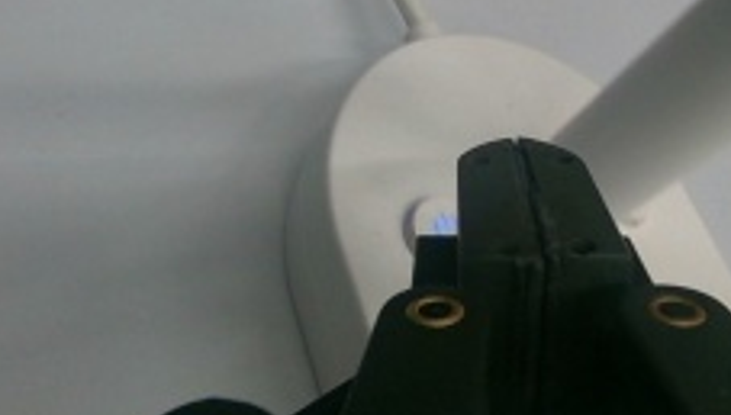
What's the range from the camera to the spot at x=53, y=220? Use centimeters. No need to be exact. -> 15
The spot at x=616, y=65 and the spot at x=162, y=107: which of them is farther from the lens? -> spot at x=616, y=65
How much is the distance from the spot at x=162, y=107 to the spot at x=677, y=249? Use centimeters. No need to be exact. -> 13
